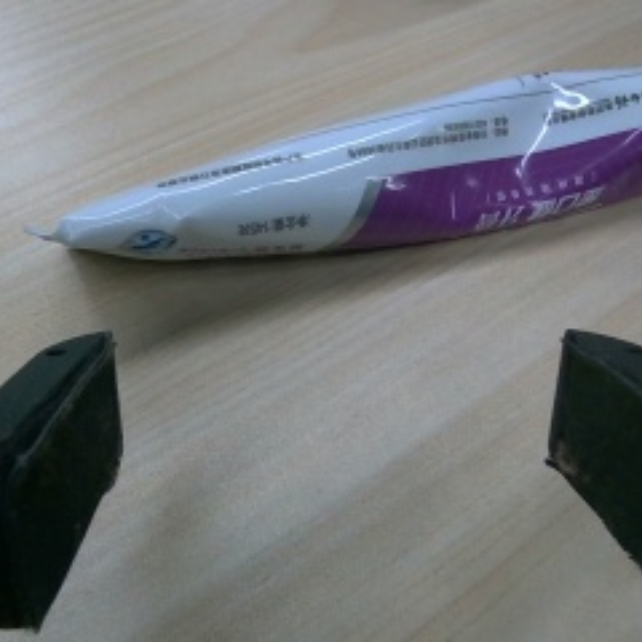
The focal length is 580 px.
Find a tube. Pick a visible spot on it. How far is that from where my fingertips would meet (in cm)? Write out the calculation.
Where the fingertips would meet: pixel (341, 359), depth ≈ 11.4 cm
Tube: pixel (509, 153), depth ≈ 14.6 cm
Forward = object depth − fingertip depth = 14.6 − 11.4 = 3.2 cm
Right of the fingertips ≈ 4.5 cm
Down from the fingertips ≈ -5.0 cm
Straight-line distance = √(forward² + right² + down²) = √(3.2² + 4.5² + (-5.0)²) = 7.4 cm
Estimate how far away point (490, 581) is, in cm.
11.4
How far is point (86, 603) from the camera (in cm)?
11.1
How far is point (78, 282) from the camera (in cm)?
15.0
